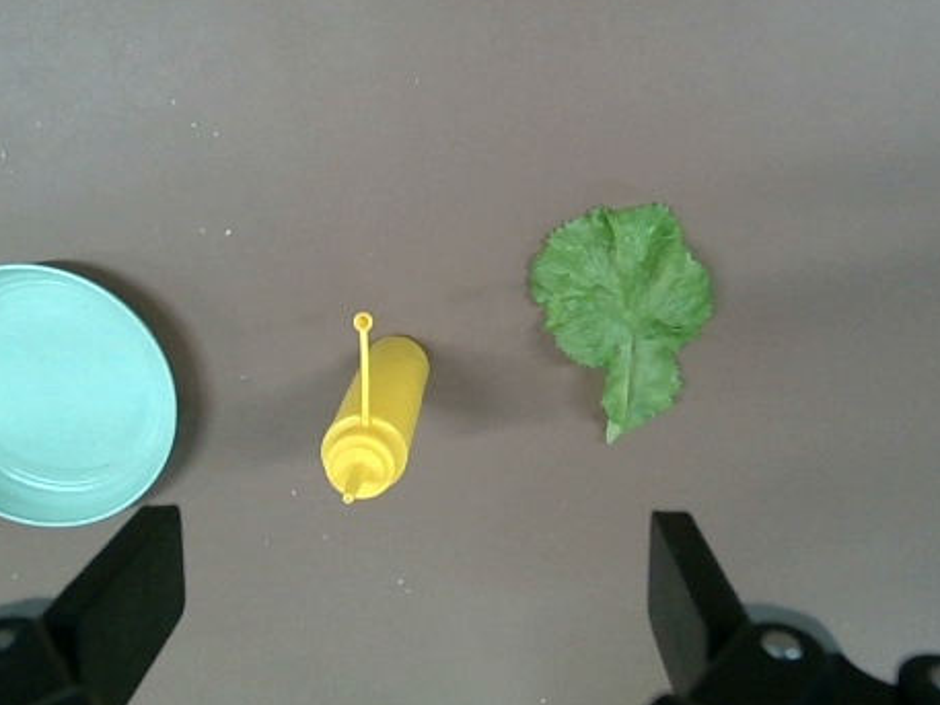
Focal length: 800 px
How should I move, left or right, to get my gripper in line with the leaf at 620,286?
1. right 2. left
1
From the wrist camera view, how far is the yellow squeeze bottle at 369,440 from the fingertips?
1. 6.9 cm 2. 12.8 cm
2
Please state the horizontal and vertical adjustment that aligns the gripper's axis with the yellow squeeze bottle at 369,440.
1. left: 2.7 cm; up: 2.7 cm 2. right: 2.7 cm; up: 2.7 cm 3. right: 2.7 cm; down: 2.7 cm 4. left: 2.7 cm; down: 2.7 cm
4
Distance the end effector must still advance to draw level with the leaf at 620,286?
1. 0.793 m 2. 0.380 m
2
